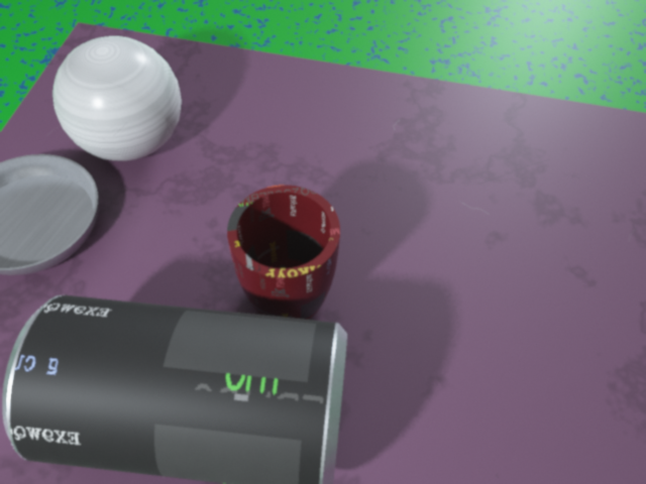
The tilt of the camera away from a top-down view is 34°.
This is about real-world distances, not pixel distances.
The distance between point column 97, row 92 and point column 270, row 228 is 111 mm.
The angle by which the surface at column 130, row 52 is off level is 23°.
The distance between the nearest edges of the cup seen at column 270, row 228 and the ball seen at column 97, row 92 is 83 mm.
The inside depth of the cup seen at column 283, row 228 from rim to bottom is 50 mm.
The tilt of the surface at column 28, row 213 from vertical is 90°.
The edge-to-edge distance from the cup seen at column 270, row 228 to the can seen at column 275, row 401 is 10 mm.
